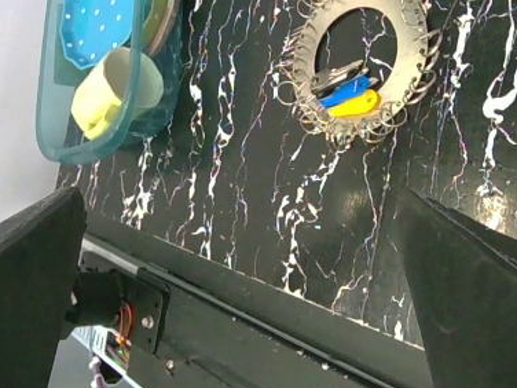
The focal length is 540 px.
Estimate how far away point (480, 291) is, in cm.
9.5
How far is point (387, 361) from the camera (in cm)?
40.2
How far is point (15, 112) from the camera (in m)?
0.86
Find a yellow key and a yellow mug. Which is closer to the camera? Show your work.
Yellow key: at (366, 102), depth ≈ 44.4 cm
Yellow mug: at (96, 102), depth ≈ 63.4 cm
Depths: 44.4 < 63.4
Closer: yellow key
